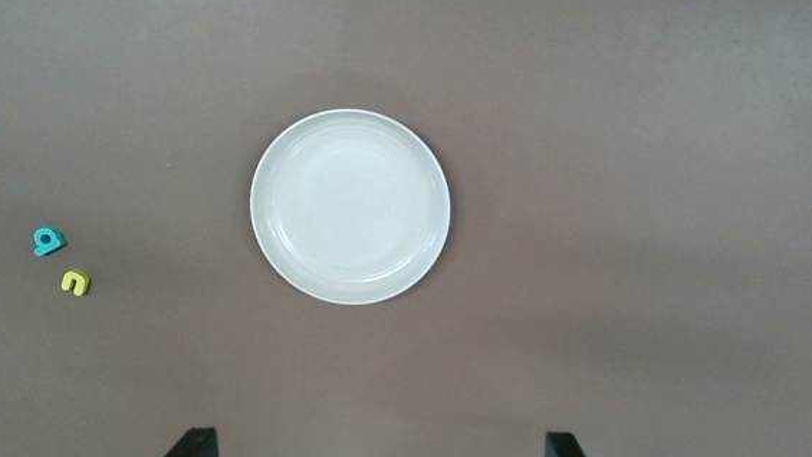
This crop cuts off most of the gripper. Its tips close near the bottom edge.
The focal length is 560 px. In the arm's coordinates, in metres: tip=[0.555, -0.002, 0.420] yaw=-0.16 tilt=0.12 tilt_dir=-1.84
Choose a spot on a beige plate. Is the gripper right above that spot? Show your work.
Beige plate: at (349, 206)
Spot straight below the gripper: (413, 205)
Gap right in the picture ~ -0.066 m
Gap up in the picture ~ 0.000 m
Picture right, in the arm's axes = (cos(yaw), sin(yaw)) = (cos(-0.16), sin(-0.16)) = (0.987, -0.159)
Picture up, in the arm's axes = (-sin(yaw), cos(yaw)) = (0.159, 0.987)
Move = gap right * picture right + gap up * picture up = -0.066 * (0.987, -0.159) + 0.000 * (0.159, 0.987) = (-0.065, 0.010) m
Target = tip + move = (0.555, -0.002) + (-0.065, 0.010) = (0.490, 0.008) m
Distance to move = sqrt((-0.065)**2 + 0.010**2) = 0.066 m
Lined up (within 0.02 m)? 0.066 >= 0.02, so no
